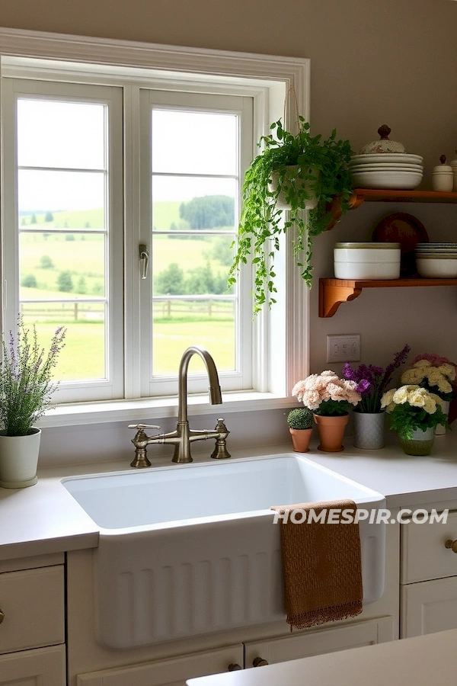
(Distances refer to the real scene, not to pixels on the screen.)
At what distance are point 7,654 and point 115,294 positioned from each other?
1.14 metres

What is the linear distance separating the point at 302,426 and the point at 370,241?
67cm

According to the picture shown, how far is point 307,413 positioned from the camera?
2484 mm

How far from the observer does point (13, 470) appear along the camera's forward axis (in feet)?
6.81

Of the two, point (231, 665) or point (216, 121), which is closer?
point (231, 665)

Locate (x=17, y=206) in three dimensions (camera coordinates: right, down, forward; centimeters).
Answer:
(-62, -40, 235)

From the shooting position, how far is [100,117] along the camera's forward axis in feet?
8.01

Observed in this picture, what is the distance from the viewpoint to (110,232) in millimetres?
2467

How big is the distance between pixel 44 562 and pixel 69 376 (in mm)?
832

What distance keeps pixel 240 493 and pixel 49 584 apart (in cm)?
79

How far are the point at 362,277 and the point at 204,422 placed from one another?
2.16 feet

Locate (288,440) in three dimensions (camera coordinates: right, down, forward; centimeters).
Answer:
(19, 32, 261)

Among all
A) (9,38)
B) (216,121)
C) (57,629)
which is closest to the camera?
(57,629)

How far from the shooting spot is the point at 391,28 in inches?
102

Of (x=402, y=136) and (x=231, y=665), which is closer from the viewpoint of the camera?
(x=231, y=665)

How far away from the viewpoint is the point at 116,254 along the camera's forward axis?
8.14 feet

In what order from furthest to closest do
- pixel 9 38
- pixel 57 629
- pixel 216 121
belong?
pixel 216 121, pixel 9 38, pixel 57 629

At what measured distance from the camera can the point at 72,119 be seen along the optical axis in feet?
7.91

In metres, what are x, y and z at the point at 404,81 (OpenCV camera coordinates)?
(0.58, -0.86, 2.64)

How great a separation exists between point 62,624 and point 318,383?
3.48 ft

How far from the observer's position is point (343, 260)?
96.4 inches

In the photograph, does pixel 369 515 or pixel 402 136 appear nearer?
pixel 369 515

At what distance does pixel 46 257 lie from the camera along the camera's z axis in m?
2.42
